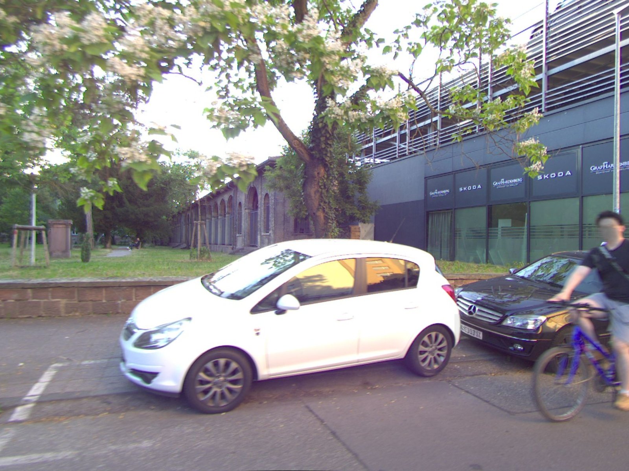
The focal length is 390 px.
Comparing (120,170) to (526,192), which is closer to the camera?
(120,170)

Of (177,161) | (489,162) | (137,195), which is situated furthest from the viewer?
(177,161)

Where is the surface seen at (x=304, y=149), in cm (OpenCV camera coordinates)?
(-25, -201, 943)

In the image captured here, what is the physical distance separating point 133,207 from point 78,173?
3586 centimetres

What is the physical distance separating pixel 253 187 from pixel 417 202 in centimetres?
1271

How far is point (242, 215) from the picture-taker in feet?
92.9

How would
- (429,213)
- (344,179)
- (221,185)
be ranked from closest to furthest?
(221,185) → (344,179) → (429,213)

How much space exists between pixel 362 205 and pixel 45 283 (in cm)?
1474

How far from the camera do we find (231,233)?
3085 cm

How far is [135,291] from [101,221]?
129 ft

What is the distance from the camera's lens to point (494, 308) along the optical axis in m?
5.26

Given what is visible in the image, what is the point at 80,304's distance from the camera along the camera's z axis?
6.48 meters

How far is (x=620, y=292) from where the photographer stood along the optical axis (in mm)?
4054

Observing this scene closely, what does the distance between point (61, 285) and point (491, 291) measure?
6781 millimetres

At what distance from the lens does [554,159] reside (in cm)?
1355

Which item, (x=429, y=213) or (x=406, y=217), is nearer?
(x=406, y=217)

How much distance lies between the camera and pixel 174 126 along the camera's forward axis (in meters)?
3.80

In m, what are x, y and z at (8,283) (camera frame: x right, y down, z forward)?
(-4.98, 0.75, 6.02)

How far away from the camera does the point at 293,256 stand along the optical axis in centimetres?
408

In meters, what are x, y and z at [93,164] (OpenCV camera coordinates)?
(-4.03, -1.25, 6.85)

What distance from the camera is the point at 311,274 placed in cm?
400

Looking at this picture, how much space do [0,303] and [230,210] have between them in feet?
92.5
